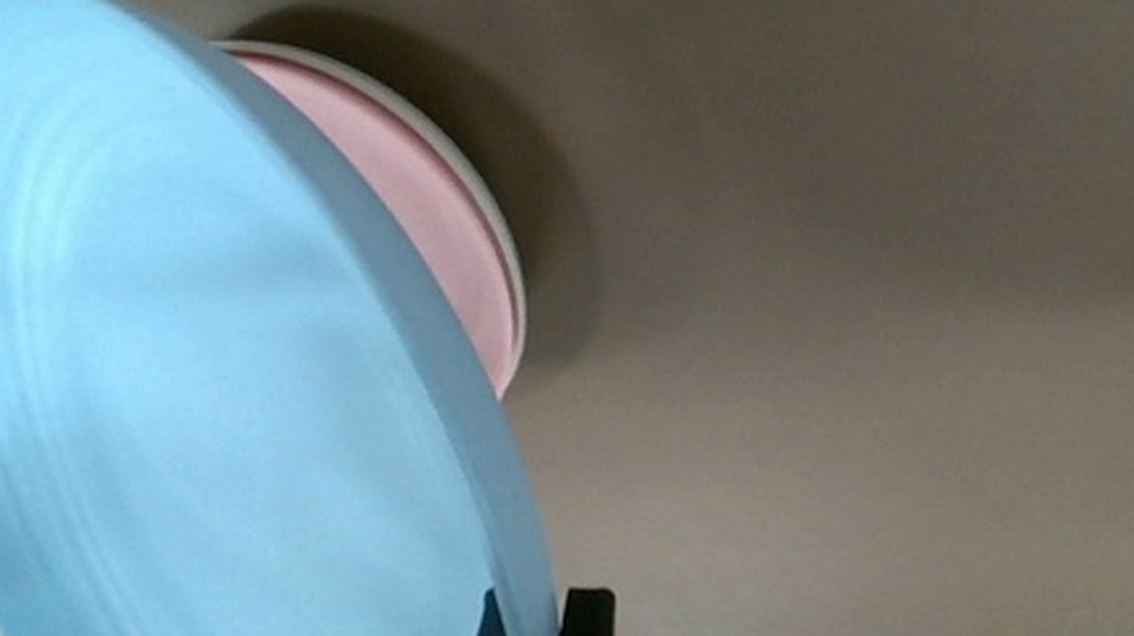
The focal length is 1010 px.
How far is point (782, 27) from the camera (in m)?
0.33
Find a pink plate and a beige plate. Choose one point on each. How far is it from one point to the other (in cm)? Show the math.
Pink plate: at (390, 170), depth ≈ 36.8 cm
Beige plate: at (507, 273), depth ≈ 38.5 cm
Offset in the image plane ≈ 5.6 cm
Depth offset = 38.5 - 36.8 = 1.7 cm
Distance = sqrt(offset in the image plane^2 + depth offset^2) = sqrt(5.6^2 + 1.7^2) = 5.9 cm
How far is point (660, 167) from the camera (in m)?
0.37
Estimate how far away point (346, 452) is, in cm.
20.6
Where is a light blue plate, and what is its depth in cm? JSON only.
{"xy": [169, 429], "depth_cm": 22.8}
